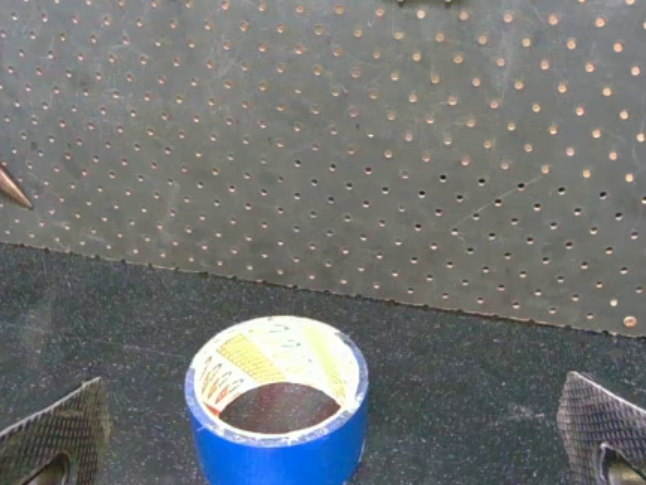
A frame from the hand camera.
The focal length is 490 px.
[INFO] gripper-frame vertical shift to the blue tape roll at <299, 461>: down: 12.2 cm
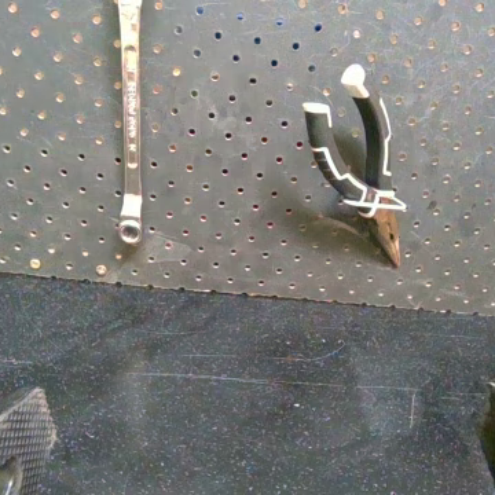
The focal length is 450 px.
[INFO] gripper-frame vertical shift to the wrench at <128, 22>: up: 7.7 cm
